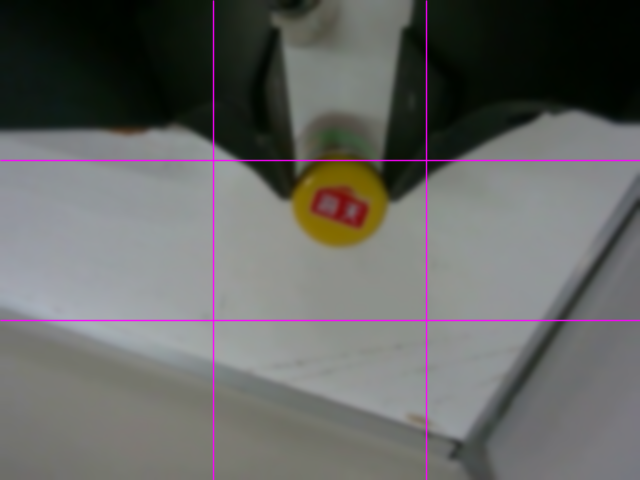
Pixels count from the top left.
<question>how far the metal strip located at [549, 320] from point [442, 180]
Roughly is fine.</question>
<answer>18 cm</answer>
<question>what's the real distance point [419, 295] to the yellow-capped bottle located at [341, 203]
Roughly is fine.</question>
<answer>26 cm</answer>
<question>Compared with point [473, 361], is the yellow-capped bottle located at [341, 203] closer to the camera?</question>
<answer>yes</answer>
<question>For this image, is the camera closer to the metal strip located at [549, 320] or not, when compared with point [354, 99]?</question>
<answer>no</answer>
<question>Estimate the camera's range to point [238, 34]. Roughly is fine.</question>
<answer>6 cm</answer>
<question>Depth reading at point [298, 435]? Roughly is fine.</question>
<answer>39 cm</answer>
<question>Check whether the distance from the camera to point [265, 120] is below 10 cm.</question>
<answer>yes</answer>
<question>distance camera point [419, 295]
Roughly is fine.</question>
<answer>37 cm</answer>
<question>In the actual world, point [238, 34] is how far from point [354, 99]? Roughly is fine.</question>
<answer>26 cm</answer>
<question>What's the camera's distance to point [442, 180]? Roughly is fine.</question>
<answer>33 cm</answer>
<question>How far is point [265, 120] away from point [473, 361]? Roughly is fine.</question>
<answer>39 cm</answer>
